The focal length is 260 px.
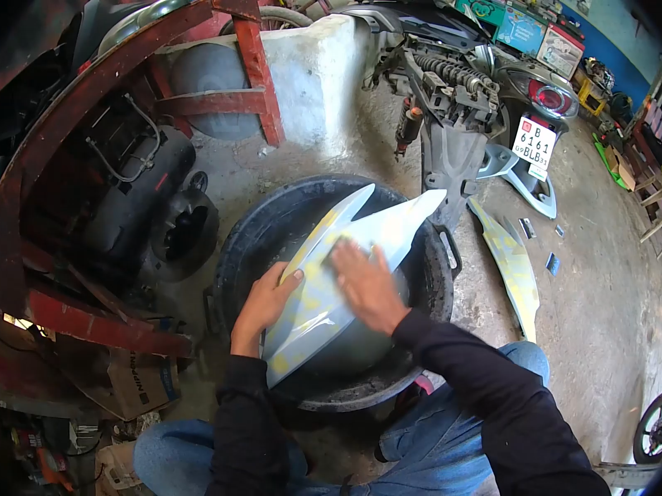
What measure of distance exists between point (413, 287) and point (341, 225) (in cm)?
23.5

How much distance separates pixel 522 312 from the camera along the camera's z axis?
0.59 metres

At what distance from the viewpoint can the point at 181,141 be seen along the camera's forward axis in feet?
2.26

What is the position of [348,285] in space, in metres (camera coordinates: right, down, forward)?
(0.027, 0.057, 0.381)

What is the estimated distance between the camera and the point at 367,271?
0.38m

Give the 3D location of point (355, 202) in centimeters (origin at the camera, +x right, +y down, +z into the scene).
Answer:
(4.7, -8.8, 48.4)

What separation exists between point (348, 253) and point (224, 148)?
83.4 cm

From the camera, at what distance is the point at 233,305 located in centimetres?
49.0

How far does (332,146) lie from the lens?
0.88 metres

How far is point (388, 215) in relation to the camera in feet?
1.56

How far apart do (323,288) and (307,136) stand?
0.65 meters

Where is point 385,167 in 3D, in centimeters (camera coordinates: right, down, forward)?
(20.4, -29.9, 90.0)

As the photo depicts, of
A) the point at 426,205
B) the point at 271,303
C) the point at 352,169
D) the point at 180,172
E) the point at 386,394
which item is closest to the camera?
the point at 271,303

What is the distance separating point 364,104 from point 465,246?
751 mm

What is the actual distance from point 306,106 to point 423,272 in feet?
2.07

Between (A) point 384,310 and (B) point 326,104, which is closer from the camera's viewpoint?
(A) point 384,310

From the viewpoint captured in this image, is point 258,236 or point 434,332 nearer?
point 434,332

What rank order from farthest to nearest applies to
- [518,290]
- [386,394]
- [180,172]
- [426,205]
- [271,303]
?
[180,172] > [518,290] > [426,205] > [386,394] > [271,303]

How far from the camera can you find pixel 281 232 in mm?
593

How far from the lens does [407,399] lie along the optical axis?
0.58 metres

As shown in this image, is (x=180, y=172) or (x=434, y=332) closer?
(x=434, y=332)

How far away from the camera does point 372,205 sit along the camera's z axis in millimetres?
521

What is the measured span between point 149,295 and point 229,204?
435mm
